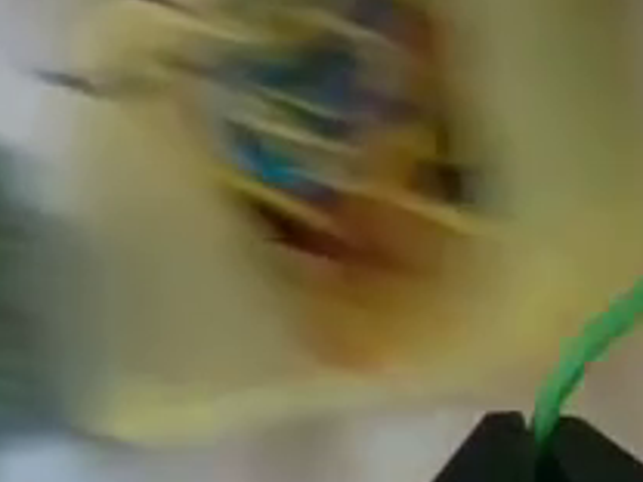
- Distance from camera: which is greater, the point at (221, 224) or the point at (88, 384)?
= point at (221, 224)
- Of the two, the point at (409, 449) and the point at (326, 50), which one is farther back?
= point at (409, 449)
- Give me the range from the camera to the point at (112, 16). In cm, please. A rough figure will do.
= 25
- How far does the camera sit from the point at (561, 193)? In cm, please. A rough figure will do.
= 17
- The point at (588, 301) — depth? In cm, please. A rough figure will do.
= 18
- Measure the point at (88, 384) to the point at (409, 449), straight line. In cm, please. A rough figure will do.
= 8
